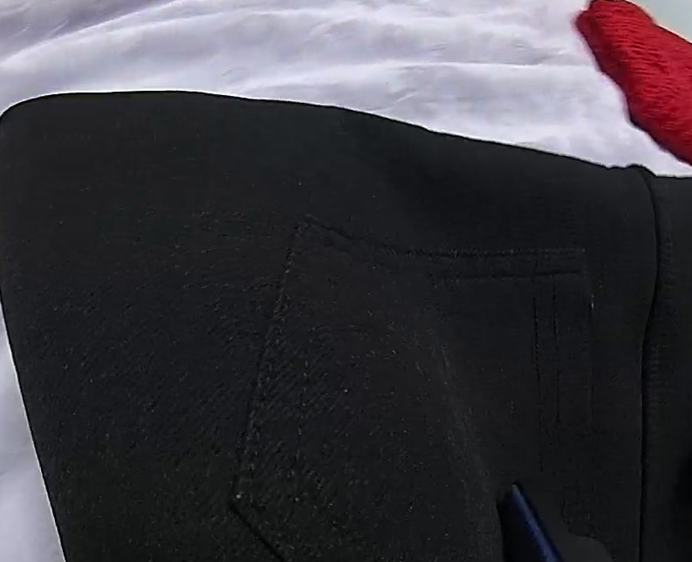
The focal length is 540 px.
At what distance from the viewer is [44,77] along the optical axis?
284 millimetres

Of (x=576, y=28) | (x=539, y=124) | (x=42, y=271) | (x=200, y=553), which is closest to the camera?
(x=200, y=553)

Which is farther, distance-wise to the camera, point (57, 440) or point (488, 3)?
point (488, 3)

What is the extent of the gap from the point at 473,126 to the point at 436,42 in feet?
0.338

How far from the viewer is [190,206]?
0.110 meters

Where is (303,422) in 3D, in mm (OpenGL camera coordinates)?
(-7, -24, -91)

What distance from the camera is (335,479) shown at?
0.089 m

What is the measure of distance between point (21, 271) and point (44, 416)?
0.033 meters

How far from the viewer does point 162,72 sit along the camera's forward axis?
0.316m

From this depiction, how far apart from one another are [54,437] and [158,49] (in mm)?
316

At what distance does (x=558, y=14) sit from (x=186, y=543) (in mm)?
760

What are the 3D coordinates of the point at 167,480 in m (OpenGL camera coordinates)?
(-0.028, -0.030, -0.077)

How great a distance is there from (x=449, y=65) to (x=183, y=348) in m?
0.401

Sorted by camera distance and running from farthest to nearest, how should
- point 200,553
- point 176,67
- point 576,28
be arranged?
1. point 576,28
2. point 176,67
3. point 200,553

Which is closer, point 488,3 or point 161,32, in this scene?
point 161,32

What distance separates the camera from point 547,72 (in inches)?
19.40

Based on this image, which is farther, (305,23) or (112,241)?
(305,23)

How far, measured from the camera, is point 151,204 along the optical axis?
109mm

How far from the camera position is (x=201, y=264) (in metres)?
0.103

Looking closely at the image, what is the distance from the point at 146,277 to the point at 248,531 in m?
0.051

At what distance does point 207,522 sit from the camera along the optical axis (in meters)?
0.075

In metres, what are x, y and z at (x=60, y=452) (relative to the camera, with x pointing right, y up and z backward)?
(-0.048, -0.027, -0.078)

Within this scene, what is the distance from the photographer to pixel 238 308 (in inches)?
3.90
